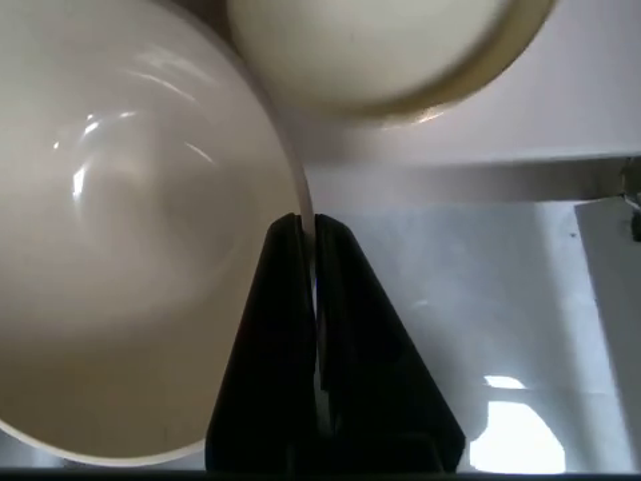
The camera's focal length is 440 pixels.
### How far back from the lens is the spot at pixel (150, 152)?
Approx. 6.7 inches.

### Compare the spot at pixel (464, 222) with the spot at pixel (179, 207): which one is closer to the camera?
The spot at pixel (179, 207).

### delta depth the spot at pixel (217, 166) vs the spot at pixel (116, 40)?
Approx. 1.1 inches.

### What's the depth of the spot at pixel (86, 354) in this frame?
Approx. 6.3 inches.

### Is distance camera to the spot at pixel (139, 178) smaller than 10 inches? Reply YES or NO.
YES.

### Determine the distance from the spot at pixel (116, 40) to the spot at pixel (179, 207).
Approx. 2.5 inches.

